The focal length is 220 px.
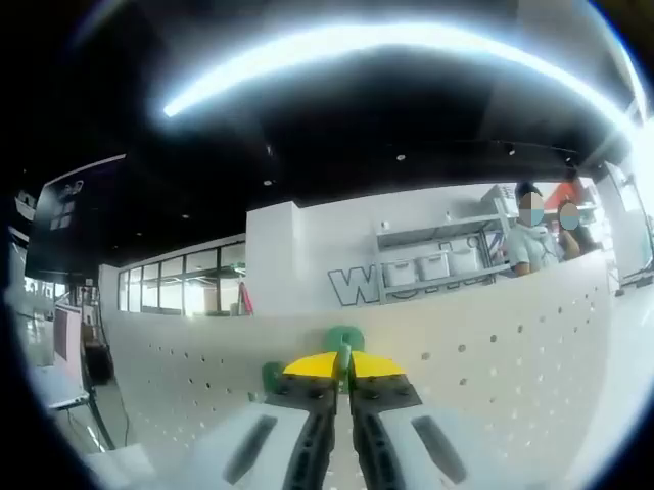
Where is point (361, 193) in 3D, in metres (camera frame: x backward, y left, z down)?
(-2.923, -0.276, -0.793)

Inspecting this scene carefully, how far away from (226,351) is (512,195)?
9.907 feet

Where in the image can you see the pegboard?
(531, 347)

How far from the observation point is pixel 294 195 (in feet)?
9.253

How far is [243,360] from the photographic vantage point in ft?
0.450

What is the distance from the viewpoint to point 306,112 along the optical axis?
169.1 cm

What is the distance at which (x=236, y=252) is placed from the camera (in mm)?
3630

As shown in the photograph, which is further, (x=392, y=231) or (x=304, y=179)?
(x=304, y=179)

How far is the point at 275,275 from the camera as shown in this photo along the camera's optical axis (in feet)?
8.448

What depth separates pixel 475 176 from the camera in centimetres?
258.0

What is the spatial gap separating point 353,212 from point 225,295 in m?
2.659

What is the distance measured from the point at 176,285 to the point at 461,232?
532.8 cm

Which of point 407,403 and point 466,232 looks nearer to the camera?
point 407,403

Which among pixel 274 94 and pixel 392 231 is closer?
pixel 274 94

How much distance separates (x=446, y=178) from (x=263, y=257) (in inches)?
106.89

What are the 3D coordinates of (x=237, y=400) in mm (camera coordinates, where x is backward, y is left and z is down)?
(-129, 84, 122)

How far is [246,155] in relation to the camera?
2.058 metres

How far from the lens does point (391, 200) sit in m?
2.829
